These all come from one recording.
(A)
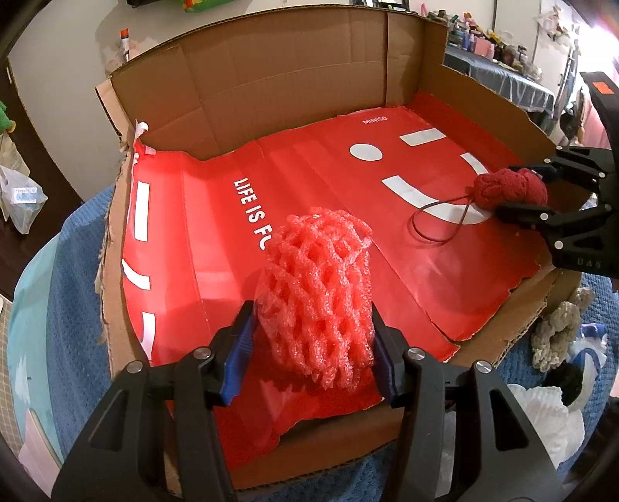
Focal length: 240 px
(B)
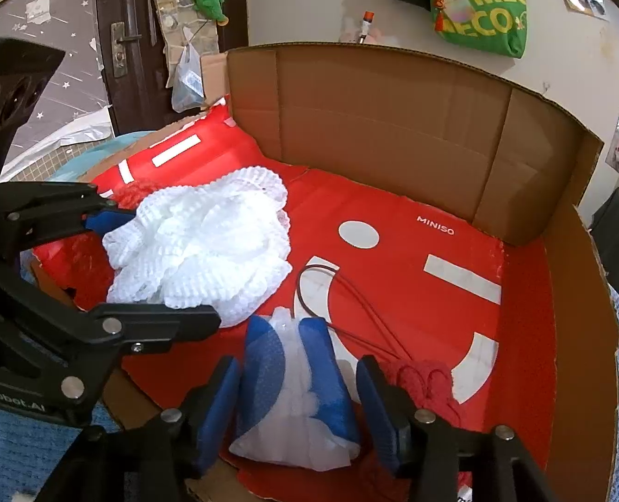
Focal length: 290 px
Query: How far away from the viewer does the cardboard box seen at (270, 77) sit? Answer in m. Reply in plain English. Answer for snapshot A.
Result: From where the picture was taken, the cardboard box seen at (270, 77) is about 0.187 m away.
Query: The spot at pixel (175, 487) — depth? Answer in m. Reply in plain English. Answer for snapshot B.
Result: The camera is separated from the spot at pixel (175, 487) by 0.040 m.
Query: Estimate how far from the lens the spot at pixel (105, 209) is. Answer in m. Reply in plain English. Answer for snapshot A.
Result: Seen from the camera, the spot at pixel (105, 209) lies at a depth of 0.213 m.
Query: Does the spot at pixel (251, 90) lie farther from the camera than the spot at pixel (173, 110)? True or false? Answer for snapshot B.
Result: False
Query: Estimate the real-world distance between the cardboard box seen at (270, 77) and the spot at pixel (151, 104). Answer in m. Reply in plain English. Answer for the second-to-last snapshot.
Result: A straight line from the cardboard box seen at (270, 77) to the spot at pixel (151, 104) would be 0.116 m long.
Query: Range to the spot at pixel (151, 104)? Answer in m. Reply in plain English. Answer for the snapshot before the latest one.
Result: The spot at pixel (151, 104) is at a depth of 0.151 m.
